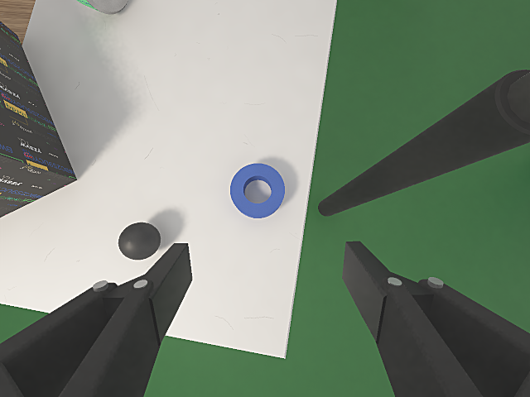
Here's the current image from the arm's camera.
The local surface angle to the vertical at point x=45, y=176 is 0°.
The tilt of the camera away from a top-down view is 10°.
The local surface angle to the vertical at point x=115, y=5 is 0°.
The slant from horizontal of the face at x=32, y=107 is 90°.
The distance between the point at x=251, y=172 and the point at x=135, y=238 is 136 millimeters.
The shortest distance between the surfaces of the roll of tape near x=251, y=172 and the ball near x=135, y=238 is 87 millimeters.
